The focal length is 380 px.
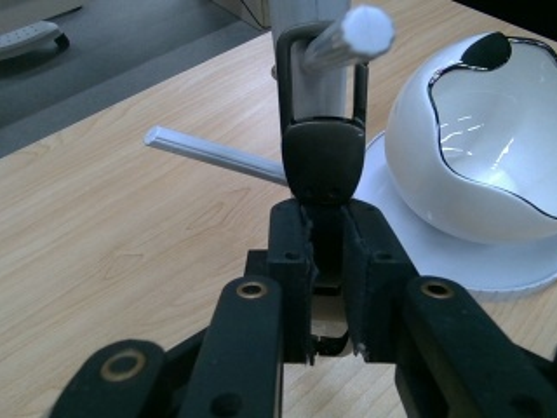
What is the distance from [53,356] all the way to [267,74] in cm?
32.2

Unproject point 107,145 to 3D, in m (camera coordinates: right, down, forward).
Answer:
(-0.162, -0.060, 0.359)

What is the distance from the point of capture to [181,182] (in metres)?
0.324

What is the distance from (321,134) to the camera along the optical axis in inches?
3.98

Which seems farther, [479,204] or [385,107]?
[385,107]

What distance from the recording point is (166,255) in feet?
0.928

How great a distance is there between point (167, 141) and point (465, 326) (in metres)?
0.095

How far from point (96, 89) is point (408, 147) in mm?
1419

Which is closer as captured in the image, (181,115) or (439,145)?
(439,145)

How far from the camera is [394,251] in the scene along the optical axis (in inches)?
3.25

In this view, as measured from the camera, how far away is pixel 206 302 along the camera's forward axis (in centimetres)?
25.8

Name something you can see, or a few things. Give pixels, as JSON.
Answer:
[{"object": "white peg", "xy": [350, 33]}]

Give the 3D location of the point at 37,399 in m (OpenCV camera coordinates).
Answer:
(-0.146, 0.116, 0.229)

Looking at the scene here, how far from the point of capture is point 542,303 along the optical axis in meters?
0.241

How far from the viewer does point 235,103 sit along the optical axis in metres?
0.383

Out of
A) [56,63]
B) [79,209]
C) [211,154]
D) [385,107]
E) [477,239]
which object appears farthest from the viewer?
[56,63]

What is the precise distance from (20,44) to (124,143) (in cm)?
145.3

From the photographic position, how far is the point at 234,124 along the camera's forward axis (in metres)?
0.364
